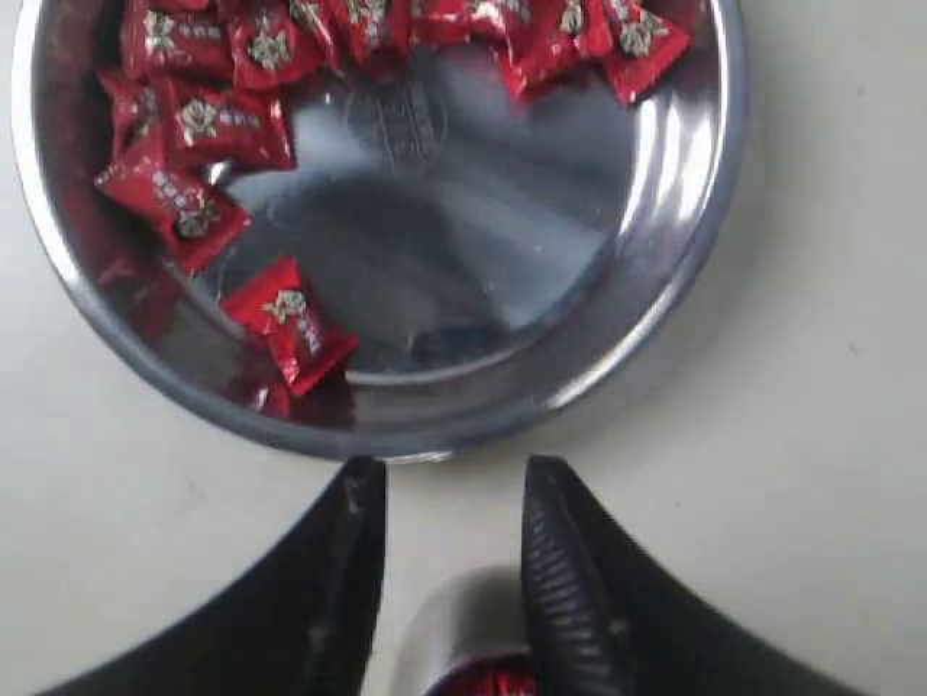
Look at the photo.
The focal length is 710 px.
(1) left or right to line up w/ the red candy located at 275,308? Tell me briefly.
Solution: The red candy located at 275,308? left.
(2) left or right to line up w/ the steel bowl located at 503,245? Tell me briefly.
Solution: The steel bowl located at 503,245? right.
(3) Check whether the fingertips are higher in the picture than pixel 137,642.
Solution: Yes.
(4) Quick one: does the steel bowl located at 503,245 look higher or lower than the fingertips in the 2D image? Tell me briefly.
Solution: In the 2D image, the steel bowl located at 503,245 appears higher than the fingertips.
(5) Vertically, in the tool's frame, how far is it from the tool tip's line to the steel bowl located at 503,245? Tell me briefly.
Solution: 0.006m up.
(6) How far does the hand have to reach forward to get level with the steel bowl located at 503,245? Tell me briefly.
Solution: Close to 0.152m.
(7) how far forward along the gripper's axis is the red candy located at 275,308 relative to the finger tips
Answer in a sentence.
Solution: The red candy located at 275,308 is 0.130m ahead.
